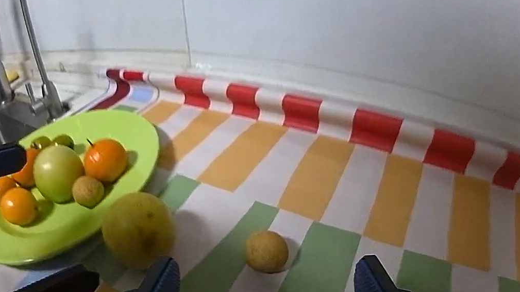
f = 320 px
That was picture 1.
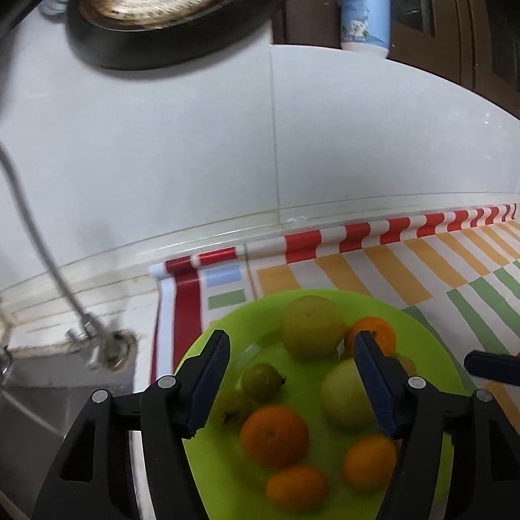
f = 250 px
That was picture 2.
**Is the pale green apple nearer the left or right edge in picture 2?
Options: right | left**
right

